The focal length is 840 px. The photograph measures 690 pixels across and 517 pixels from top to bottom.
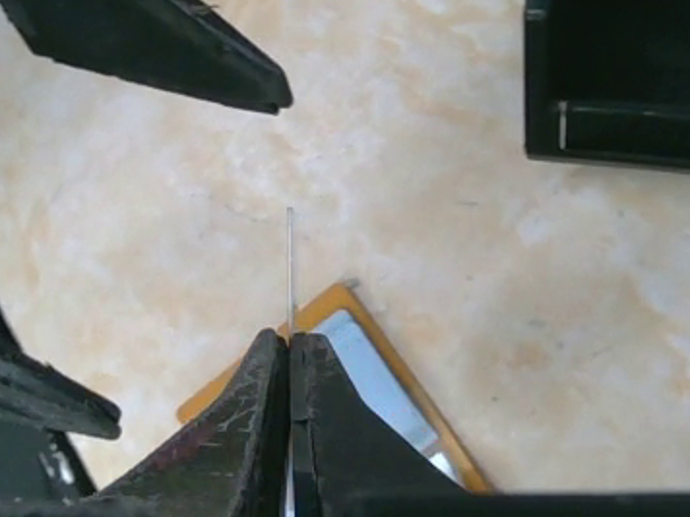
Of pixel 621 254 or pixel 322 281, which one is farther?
pixel 322 281

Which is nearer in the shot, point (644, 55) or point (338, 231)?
point (644, 55)

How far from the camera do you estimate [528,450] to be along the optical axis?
0.355 meters

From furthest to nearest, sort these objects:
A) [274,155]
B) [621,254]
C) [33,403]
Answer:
[274,155] > [621,254] > [33,403]

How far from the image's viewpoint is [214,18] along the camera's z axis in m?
0.178

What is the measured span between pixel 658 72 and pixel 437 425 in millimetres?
178

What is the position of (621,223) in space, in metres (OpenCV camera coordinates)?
(0.116, -0.015, 0.356)

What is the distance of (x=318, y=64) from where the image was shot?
1.353 feet

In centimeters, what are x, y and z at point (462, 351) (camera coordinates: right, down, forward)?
(5.1, 4.0, 36.9)

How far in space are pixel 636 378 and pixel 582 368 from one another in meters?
0.021

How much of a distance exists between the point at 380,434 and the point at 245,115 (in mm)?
343

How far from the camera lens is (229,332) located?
0.406m

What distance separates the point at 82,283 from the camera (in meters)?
0.438

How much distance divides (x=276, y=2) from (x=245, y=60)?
0.855ft

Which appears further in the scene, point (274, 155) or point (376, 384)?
point (274, 155)

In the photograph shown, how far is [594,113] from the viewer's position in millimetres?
322

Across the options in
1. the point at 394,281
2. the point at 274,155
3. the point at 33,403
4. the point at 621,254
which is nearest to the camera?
the point at 33,403

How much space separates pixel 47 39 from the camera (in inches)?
7.92

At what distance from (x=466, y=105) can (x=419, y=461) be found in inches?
12.36

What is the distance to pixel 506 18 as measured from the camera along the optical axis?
385mm

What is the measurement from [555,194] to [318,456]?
0.296 metres

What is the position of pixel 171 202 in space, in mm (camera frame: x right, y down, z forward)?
(-89, -29, 428)

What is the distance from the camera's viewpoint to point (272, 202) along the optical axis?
409 mm
